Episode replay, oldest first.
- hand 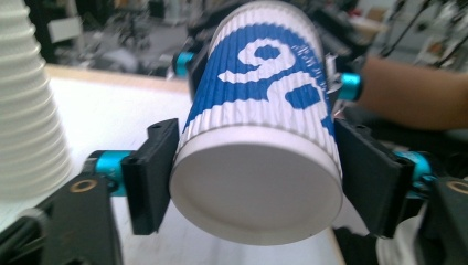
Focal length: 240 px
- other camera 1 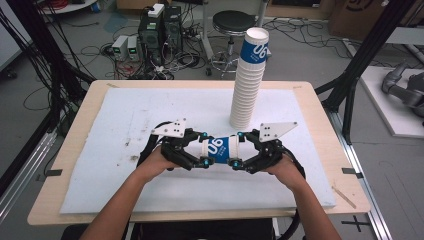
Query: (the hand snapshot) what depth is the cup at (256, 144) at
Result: About 7.2 centimeters.
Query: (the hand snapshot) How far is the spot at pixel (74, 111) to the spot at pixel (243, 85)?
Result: About 38.8 centimeters.
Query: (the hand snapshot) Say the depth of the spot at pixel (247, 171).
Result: About 7.8 centimeters.
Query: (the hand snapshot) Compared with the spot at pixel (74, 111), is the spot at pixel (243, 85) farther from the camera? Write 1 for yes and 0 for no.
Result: 0
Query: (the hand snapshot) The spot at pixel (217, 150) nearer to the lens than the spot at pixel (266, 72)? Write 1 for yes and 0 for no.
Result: 1
